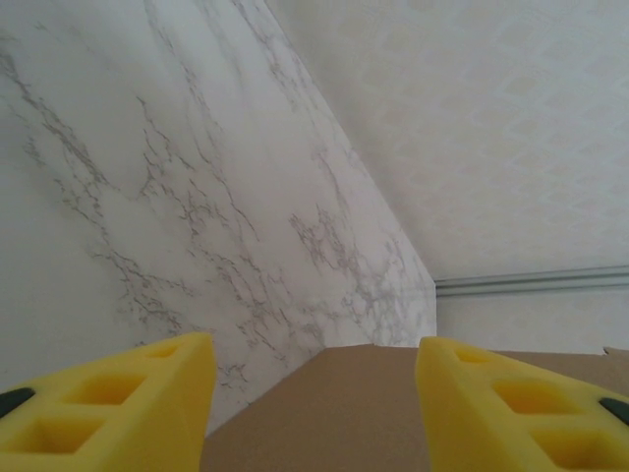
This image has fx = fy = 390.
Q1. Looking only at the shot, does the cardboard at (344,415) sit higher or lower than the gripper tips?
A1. In the shot, the cardboard at (344,415) appears lower than the gripper tips.

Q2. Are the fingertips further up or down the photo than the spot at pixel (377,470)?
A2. The fingertips are further up in the photo.

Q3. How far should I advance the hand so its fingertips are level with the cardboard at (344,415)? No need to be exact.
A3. 6 centimeters or so.

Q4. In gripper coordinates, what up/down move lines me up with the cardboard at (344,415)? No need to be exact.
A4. Move 11 centimeters down.

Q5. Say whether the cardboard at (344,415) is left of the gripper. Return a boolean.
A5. false

